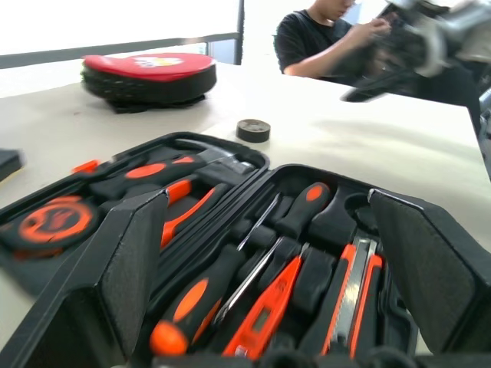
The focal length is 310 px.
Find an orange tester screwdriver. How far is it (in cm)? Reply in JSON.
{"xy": [266, 317], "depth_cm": 17.5}
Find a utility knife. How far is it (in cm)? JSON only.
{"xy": [354, 295], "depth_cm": 19.3}
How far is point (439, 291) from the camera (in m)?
0.07
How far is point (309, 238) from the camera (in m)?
0.25
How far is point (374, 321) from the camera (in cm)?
18.0
